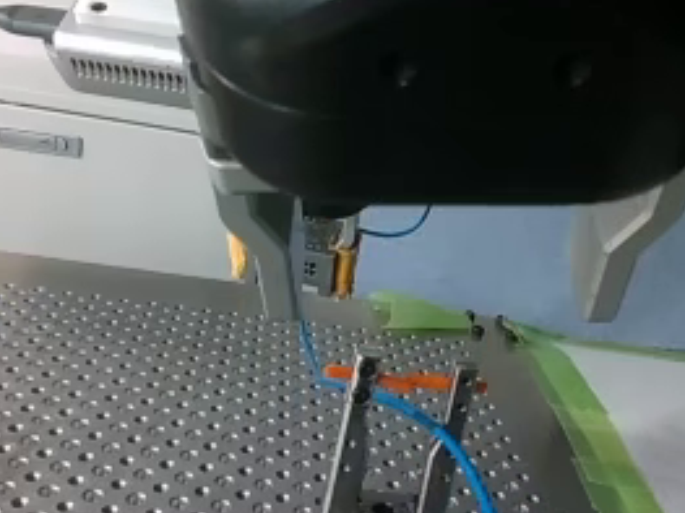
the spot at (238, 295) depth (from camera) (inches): 25.4
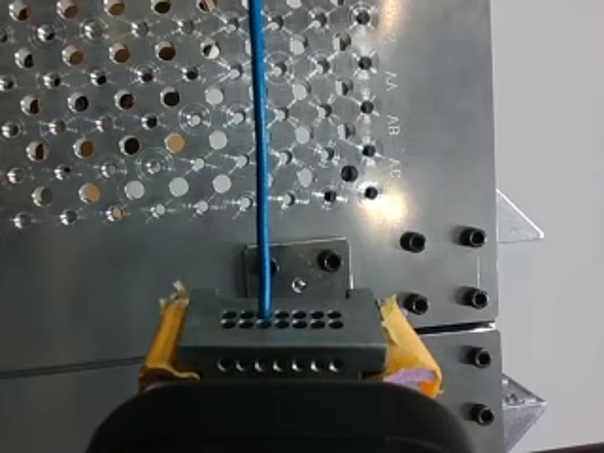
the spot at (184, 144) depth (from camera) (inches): 10.1
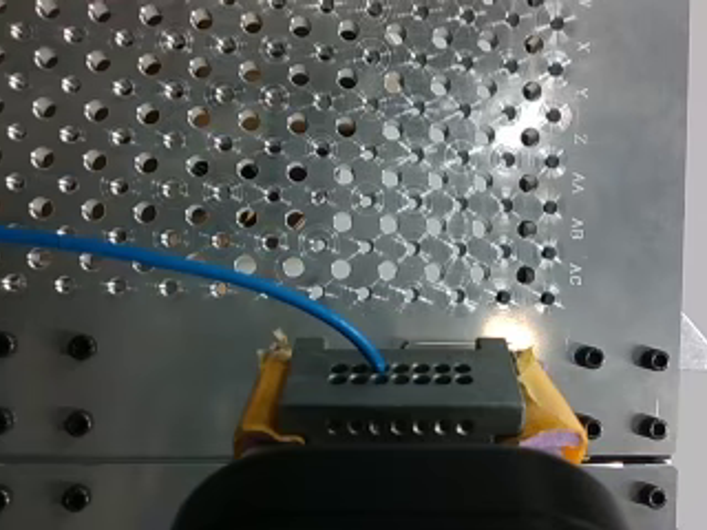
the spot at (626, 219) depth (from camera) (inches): 11.4
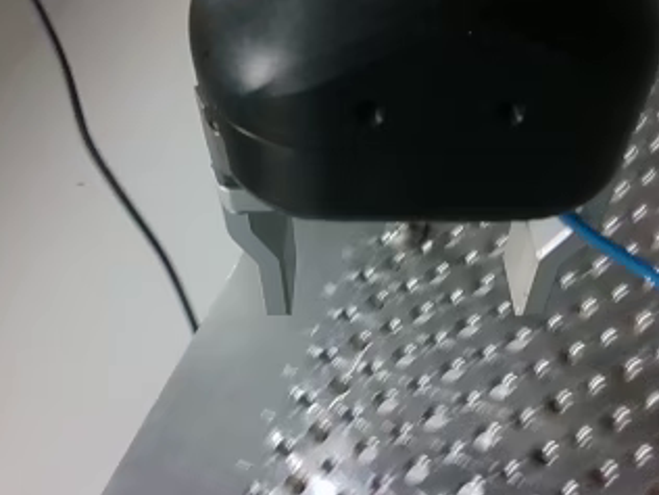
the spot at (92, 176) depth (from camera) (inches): 54.9
